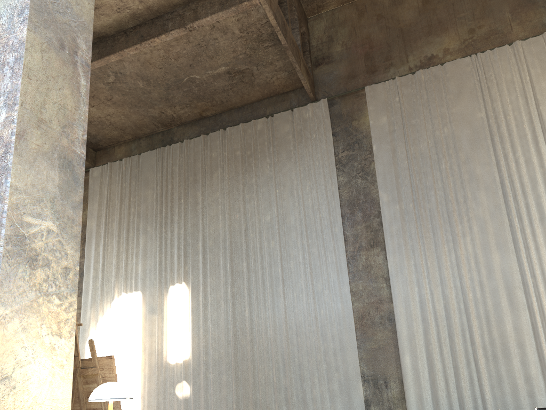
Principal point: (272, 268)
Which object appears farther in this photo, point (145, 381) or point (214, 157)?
point (214, 157)

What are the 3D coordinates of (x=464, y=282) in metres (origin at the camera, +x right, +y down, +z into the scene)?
(3.94, 0.28, 9.67)

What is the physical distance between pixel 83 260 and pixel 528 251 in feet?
38.5

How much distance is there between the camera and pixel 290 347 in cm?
1078

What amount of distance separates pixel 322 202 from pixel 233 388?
4913 millimetres

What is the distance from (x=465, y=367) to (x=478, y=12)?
27.7 feet

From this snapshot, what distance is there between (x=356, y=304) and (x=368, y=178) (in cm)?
307

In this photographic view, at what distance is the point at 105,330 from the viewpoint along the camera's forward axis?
42.1ft

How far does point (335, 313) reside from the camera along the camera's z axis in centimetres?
1058

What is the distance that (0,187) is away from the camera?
2.85 m

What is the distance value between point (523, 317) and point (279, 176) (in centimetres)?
644

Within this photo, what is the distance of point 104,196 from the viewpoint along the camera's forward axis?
14.1 m

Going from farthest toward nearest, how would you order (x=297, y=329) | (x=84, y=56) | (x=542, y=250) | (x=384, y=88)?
(x=384, y=88) → (x=297, y=329) → (x=542, y=250) → (x=84, y=56)

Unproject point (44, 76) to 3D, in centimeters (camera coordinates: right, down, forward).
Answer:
(-159, -133, 326)

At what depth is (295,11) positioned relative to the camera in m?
12.0

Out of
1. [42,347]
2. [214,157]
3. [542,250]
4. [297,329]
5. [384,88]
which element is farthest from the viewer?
[214,157]

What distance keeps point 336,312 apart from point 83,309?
24.1ft

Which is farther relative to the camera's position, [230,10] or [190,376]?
[190,376]

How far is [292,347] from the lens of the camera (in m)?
10.7

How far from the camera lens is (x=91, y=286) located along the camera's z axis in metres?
13.4

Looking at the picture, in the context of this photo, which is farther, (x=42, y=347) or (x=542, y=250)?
(x=542, y=250)

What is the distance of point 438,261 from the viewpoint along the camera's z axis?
10065mm

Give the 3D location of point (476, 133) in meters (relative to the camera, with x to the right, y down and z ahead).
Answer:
(4.53, -2.99, 10.41)
